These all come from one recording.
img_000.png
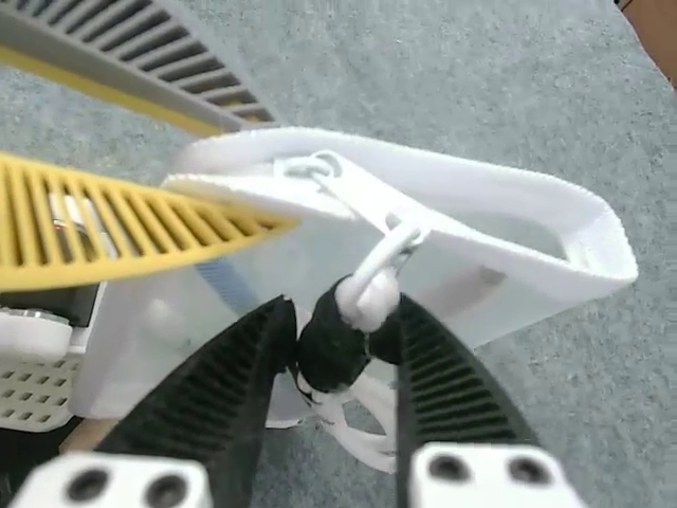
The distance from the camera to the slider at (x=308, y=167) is 10.3 centimetres.
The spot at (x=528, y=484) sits 7.1 centimetres from the camera.
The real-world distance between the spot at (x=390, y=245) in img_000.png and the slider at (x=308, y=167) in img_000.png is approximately 2.4 centimetres.
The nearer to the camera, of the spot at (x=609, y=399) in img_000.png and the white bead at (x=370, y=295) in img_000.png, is the white bead at (x=370, y=295) in img_000.png.
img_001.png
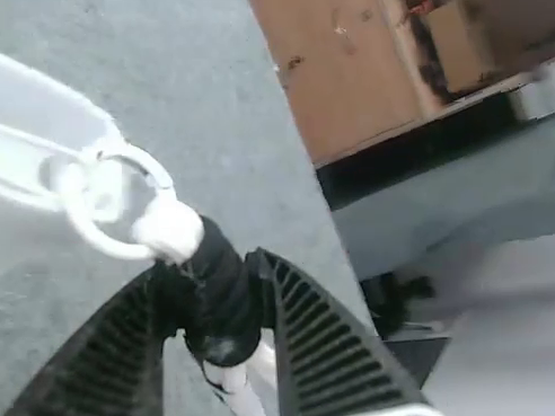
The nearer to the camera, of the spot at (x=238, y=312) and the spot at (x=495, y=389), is the spot at (x=238, y=312).
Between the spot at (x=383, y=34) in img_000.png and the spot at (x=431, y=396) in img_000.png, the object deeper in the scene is the spot at (x=383, y=34) in img_000.png.
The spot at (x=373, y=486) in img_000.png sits 29.0 centimetres from the camera.
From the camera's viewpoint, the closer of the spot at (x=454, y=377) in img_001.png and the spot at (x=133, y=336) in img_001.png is the spot at (x=133, y=336) in img_001.png.
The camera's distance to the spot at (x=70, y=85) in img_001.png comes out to 33.5 centimetres.
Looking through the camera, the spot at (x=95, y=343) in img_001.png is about 9.4 centimetres away.
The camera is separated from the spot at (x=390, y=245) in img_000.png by 10.0 centimetres.
